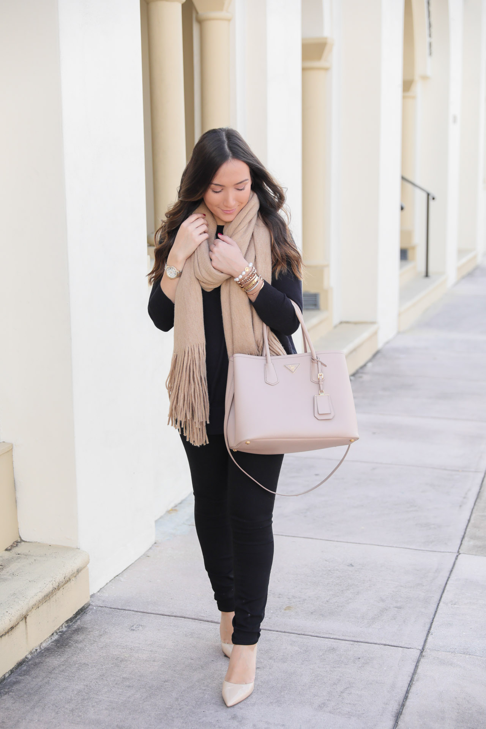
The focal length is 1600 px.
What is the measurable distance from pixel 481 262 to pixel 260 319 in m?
27.1

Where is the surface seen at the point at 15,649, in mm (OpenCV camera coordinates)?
(-769, 961, 5418)

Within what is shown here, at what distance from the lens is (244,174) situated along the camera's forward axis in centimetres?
468

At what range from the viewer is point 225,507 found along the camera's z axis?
527 centimetres

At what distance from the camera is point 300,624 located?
6.01 m

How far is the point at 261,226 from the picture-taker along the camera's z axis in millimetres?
4855

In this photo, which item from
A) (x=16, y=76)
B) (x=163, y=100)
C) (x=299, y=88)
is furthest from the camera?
(x=299, y=88)

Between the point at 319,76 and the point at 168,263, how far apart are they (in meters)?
9.93

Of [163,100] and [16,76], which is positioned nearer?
[16,76]

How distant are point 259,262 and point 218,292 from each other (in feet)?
0.63

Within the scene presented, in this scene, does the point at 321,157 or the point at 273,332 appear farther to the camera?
the point at 321,157

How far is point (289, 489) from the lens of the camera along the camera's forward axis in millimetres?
8758

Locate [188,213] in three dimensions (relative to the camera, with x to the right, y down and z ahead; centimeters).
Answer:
(-17, -47, 497)

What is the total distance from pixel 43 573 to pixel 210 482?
0.96m

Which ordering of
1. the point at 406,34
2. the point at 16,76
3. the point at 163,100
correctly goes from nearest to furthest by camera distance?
the point at 16,76 < the point at 163,100 < the point at 406,34

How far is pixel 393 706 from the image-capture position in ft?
16.4

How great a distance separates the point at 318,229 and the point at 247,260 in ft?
33.8

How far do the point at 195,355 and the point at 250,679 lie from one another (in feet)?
3.59

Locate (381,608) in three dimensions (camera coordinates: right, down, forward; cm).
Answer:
(54, 95, 622)

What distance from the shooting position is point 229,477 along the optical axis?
4.96 meters

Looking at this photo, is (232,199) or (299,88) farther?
(299,88)

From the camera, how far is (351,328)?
1559cm

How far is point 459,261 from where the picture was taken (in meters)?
26.7
